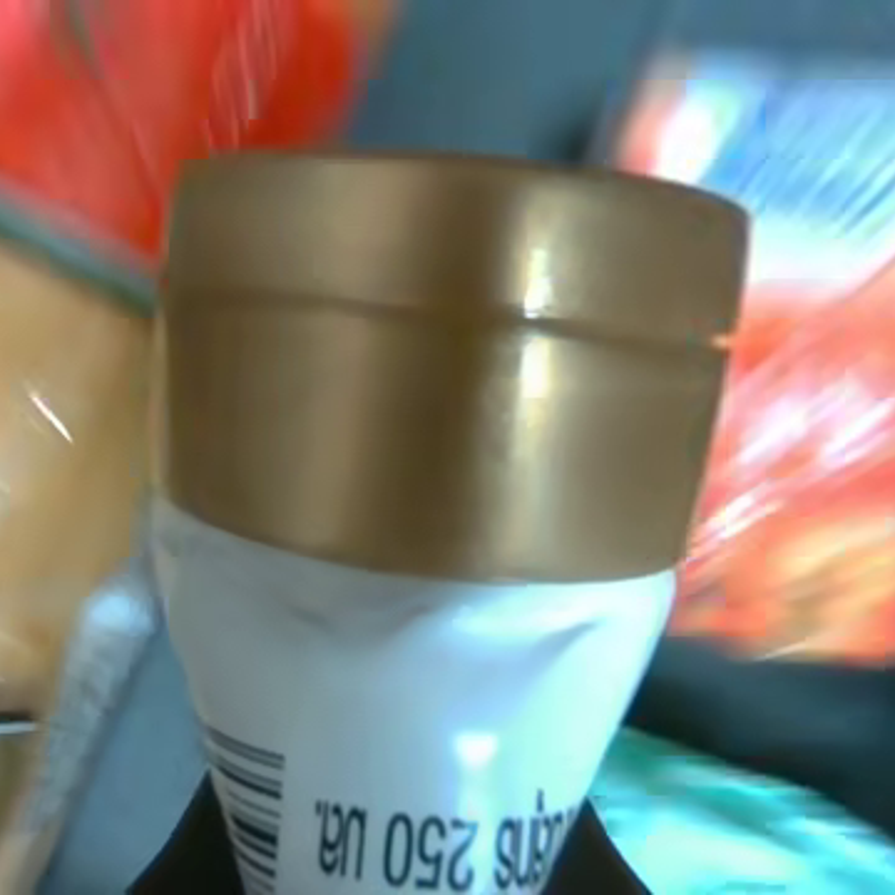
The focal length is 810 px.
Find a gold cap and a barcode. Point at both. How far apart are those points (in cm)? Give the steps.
Gold cap: at (448, 319), depth ~ 6.3 cm
Barcode: at (249, 769), depth ~ 6.5 cm
Offset in the image plane ~ 3.9 cm
Depth offset = 6.5 - 6.3 = 0.2 cm
Total distance = sqrt(offset in the image plane**2 + depth offset**2) = sqrt(3.9**2 + 0.2**2) = 3.9 cm
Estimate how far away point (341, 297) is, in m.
0.065
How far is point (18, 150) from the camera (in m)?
0.122
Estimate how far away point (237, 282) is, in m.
0.069
